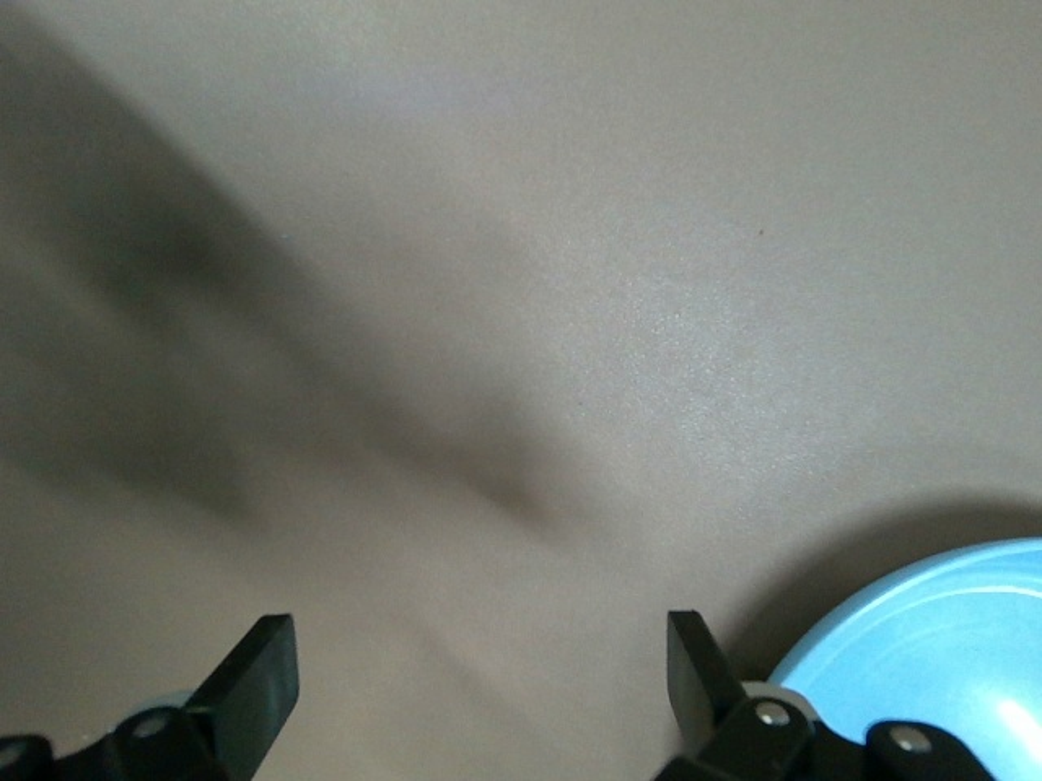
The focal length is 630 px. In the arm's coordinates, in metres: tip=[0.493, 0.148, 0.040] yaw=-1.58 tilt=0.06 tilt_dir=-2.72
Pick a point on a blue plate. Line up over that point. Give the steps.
Blue plate: at (938, 643)
Spot straight below the gripper: (487, 550)
Error right in the picture: about 0.152 m
Error up in the picture: about -0.035 m
Picture right, in the arm's axes = (cos(yaw), sin(yaw)) = (cos(-1.58), sin(-1.58)) = (-0.009, -1.000)
Picture up, in the arm's axes = (-sin(yaw), cos(yaw)) = (1.000, -0.009)
Move = error right * picture right + error up * picture up = 0.152 * (-0.009, -1.000) + (-0.035) * (1.000, -0.009) = (-0.036, -0.152) m
Goal = tip + move = (0.493, 0.148) + (-0.036, -0.152) = (0.457, -0.004) m
Length of the move = sqrt((-0.036)^2 + (-0.152)^2) = 0.156 m
Lined up already (within 0.02 m)? 0.156 >= 0.02, so no
